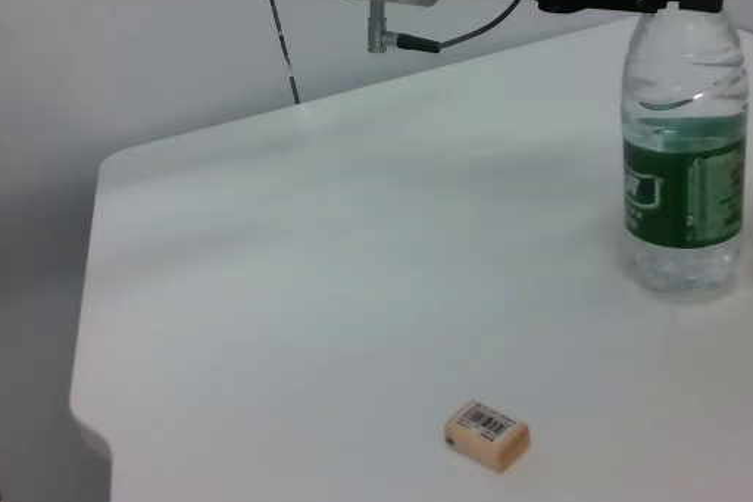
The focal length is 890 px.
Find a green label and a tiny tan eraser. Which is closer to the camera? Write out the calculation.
Green label: at (683, 196), depth ≈ 44.6 cm
Tiny tan eraser: at (480, 432), depth ≈ 39.0 cm
Depths: 39.0 < 44.6
Closer to the camera: tiny tan eraser
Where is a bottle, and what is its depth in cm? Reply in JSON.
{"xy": [686, 89], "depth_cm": 42.6}
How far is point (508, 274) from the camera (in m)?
0.522
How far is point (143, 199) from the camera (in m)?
0.714
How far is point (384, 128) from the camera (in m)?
0.767
